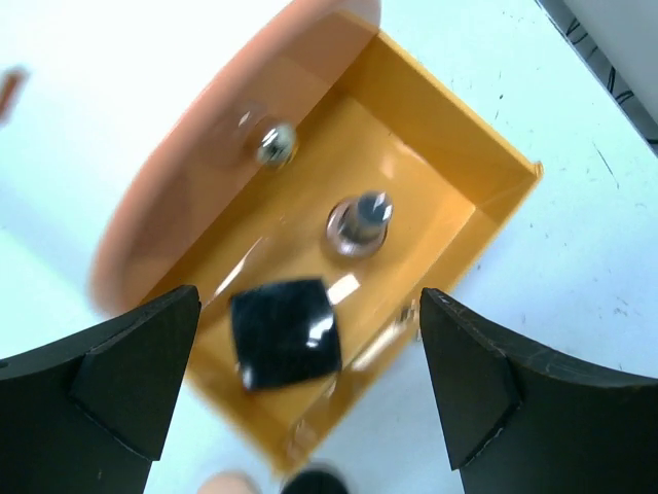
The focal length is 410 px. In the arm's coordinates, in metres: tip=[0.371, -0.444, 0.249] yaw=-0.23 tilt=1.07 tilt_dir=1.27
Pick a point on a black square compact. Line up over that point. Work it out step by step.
Black square compact: pixel (285, 333)
Going straight down, the gripper lands at: (292, 308)
Gap right in the image: about -0.005 m
Gap up in the image: about -0.015 m
Image right, in the arm's axes = (cos(yaw), sin(yaw)) = (cos(-0.23), sin(-0.23)) = (0.974, -0.228)
Image up, in the arm's axes = (-sin(yaw), cos(yaw)) = (0.228, 0.974)
Move = gap right * image right + gap up * image up = -0.005 * (0.974, -0.228) + (-0.015) * (0.228, 0.974) = (-0.008, -0.013) m
Target = tip + move = (0.371, -0.444) + (-0.008, -0.013) = (0.363, -0.457) m
Length of the move = sqrt((-0.008)^2 + (-0.013)^2) = 0.015 m
Lined up before moving (within 0.02 m)? 0.015 < 0.02, so yes
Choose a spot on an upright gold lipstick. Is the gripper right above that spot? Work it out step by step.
Upright gold lipstick: pixel (360, 220)
Going straight down, the gripper lands at: (292, 308)
Gap right in the image: about 0.029 m
Gap up in the image: about 0.040 m
Image right, in the arm's axes = (cos(yaw), sin(yaw)) = (cos(-0.23), sin(-0.23)) = (0.974, -0.228)
Image up, in the arm's axes = (-sin(yaw), cos(yaw)) = (0.228, 0.974)
Move = gap right * image right + gap up * image up = 0.029 * (0.974, -0.228) + 0.040 * (0.228, 0.974) = (0.037, 0.032) m
Target = tip + move = (0.371, -0.444) + (0.037, 0.032) = (0.408, -0.412) m
Length of the move = sqrt(0.037^2 + 0.032^2) = 0.049 m
Lined up (within 0.02 m)? 0.049 >= 0.02, so no
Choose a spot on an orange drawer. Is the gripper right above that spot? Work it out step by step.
Orange drawer: pixel (442, 135)
Going straight down, the gripper lands at: (292, 308)
Gap right in the image: about 0.095 m
Gap up in the image: about 0.112 m
Image right, in the arm's axes = (cos(yaw), sin(yaw)) = (cos(-0.23), sin(-0.23)) = (0.974, -0.228)
Image up, in the arm's axes = (-sin(yaw), cos(yaw)) = (0.228, 0.974)
Move = gap right * image right + gap up * image up = 0.095 * (0.974, -0.228) + 0.112 * (0.228, 0.974) = (0.118, 0.087) m
Target = tip + move = (0.371, -0.444) + (0.118, 0.087) = (0.489, -0.357) m
Length of the move = sqrt(0.118^2 + 0.087^2) = 0.147 m
Lined up (within 0.02 m)? 0.147 >= 0.02, so no
